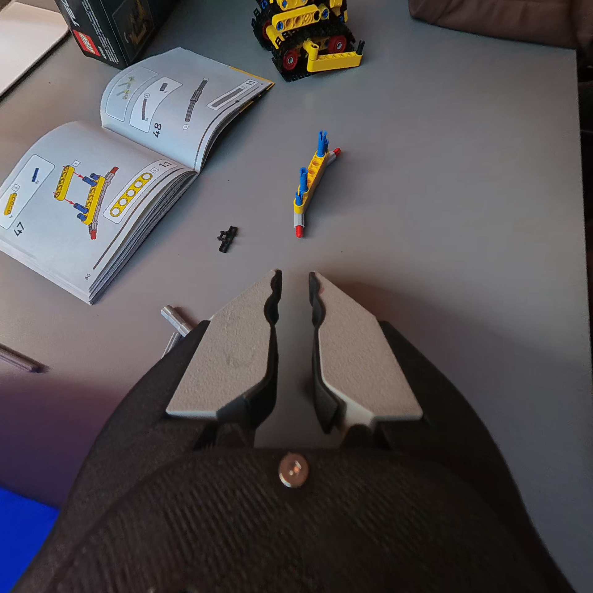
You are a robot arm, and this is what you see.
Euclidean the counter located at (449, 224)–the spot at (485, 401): 12 cm
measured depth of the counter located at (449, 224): 18 cm
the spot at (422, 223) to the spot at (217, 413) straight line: 18 cm
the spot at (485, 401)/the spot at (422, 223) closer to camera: the spot at (485, 401)
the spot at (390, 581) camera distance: 4 cm
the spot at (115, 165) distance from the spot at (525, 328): 29 cm
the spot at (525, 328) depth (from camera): 16 cm
